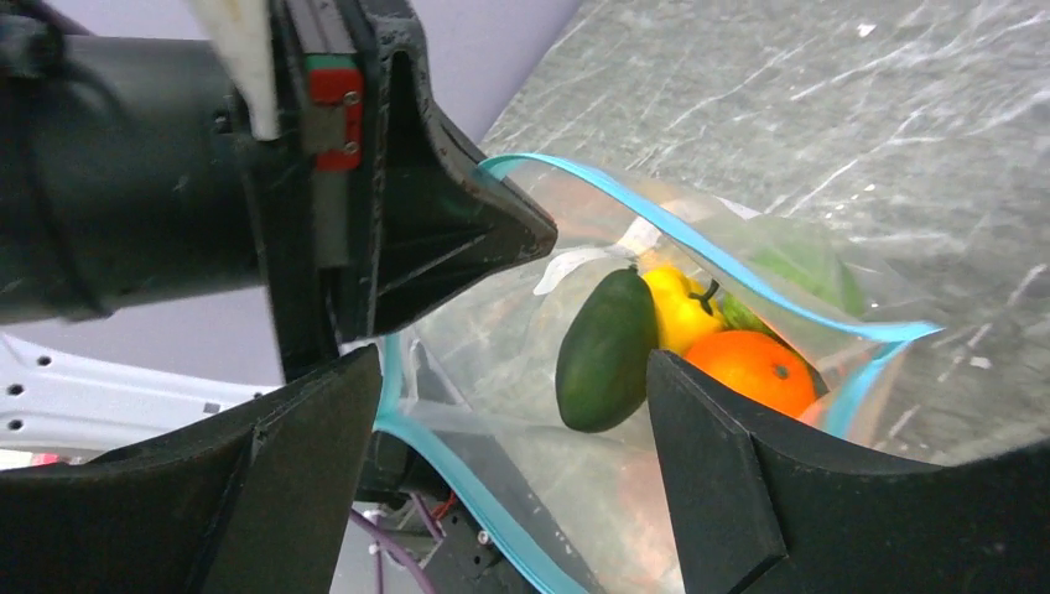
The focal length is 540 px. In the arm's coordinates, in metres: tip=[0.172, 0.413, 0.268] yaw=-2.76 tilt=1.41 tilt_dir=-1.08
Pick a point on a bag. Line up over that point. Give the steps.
Bag: pixel (559, 488)
Spot straight below the gripper: (774, 485)
Error right in the image ≈ -0.157 m
Error up in the image ≈ 0.014 m
Image right, in the arm's axes = (cos(yaw), sin(yaw)) = (cos(-2.76), sin(-2.76)) = (-0.928, -0.372)
Image up, in the arm's axes = (-sin(yaw), cos(yaw)) = (0.372, -0.928)
Move = error right × image right + error up × image up = -0.157 × (-0.928, -0.372) + 0.014 × (0.372, -0.928) = (0.151, 0.045) m
Target = tip + move = (0.172, 0.413) + (0.151, 0.045) = (0.323, 0.458) m
Length of the move = √(0.151² + 0.045²) = 0.158 m
Lined up before the move (within 0.02 m)? 0.158 ≥ 0.02, so no
